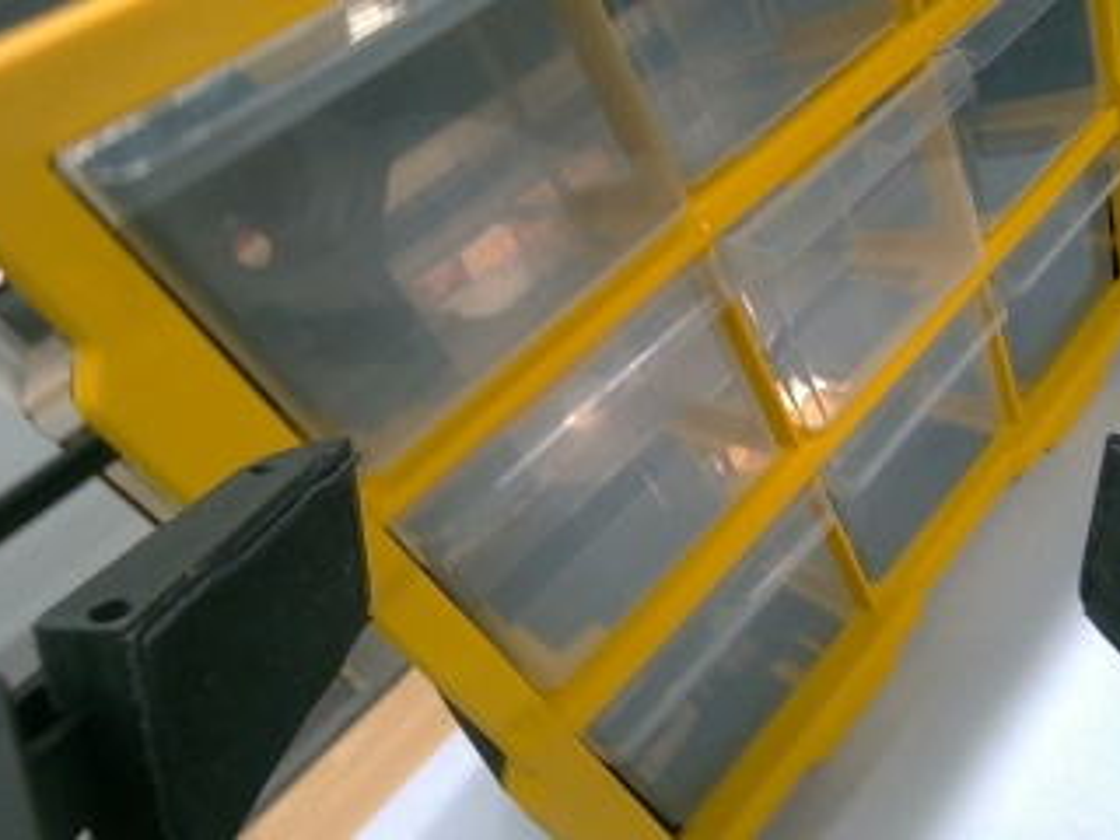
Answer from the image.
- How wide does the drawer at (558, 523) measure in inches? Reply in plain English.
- The real-world width of the drawer at (558, 523) is close to 4.3 inches.
